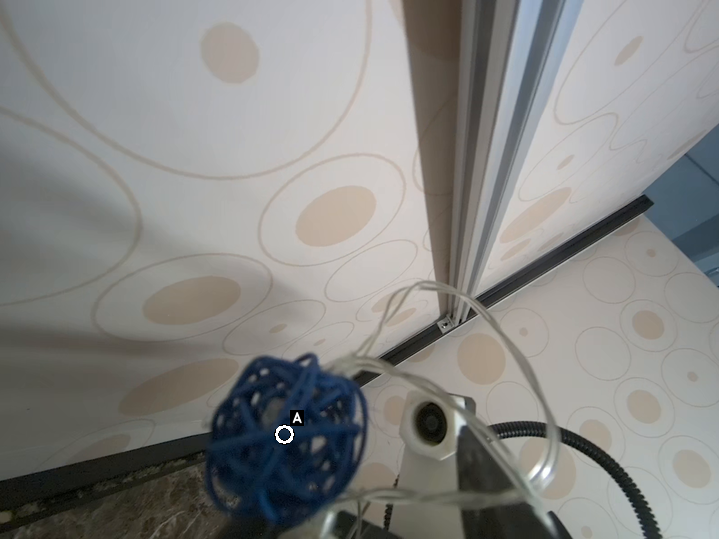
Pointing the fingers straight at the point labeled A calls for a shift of 2cm left and 3cm up.
